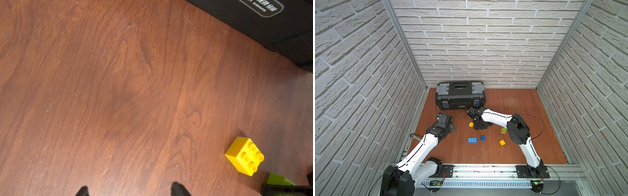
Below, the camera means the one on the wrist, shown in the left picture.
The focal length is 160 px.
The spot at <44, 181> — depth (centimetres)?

15.0 cm

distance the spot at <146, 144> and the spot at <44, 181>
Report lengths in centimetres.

11.4 cm

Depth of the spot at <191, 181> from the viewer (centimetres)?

21.1 cm

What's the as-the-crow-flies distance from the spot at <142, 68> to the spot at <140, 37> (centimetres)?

3.7 cm

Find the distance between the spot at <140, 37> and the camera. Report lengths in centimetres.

19.9 cm

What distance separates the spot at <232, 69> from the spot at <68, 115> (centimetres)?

22.6 cm

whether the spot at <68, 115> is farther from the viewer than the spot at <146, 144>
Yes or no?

No

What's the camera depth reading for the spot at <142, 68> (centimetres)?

19.7 cm

